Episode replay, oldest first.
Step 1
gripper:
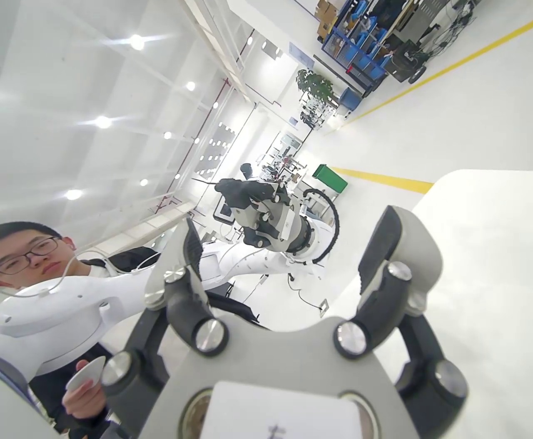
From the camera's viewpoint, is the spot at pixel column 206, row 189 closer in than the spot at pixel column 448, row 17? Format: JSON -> {"answer": false}
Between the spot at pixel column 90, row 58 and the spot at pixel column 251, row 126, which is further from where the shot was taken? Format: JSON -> {"answer": "spot at pixel column 251, row 126"}
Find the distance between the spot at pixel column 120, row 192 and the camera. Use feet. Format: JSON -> {"answer_ft": 26.0}
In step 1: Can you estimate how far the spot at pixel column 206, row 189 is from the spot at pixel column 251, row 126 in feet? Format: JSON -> {"answer_ft": 12.4}
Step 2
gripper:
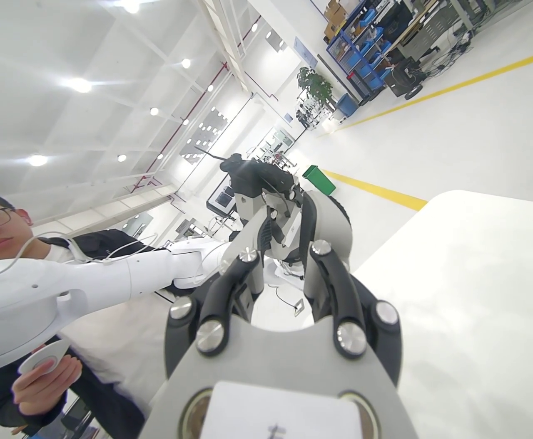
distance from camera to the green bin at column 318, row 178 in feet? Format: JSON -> {"answer_ft": 9.1}
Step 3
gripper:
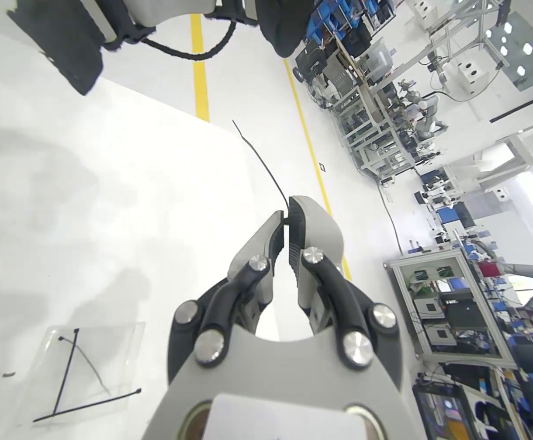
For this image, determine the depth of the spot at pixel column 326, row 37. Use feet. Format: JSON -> {"answer_ft": 13.3}
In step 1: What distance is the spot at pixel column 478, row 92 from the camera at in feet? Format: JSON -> {"answer_ft": 5.1}
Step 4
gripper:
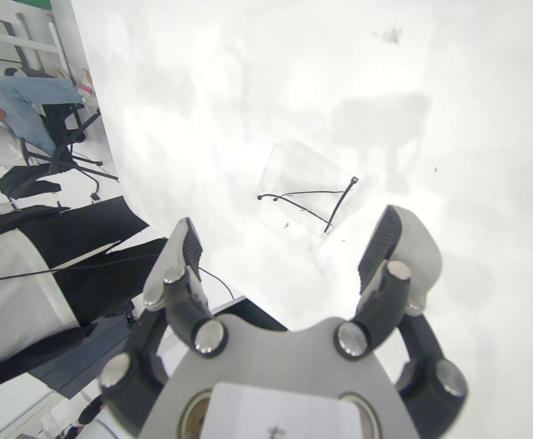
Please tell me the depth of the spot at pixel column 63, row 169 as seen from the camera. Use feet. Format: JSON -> {"answer_ft": 6.2}
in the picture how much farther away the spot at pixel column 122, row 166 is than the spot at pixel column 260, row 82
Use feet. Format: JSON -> {"answer_ft": 0.9}
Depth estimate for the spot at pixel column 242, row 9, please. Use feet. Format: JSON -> {"answer_ft": 0.6}
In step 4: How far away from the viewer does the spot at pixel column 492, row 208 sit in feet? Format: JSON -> {"answer_ft": 0.4}
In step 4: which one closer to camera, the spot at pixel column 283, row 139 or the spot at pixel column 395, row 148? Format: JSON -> {"answer": "spot at pixel column 395, row 148"}
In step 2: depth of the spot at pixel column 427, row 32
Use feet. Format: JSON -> {"answer_ft": 9.6}
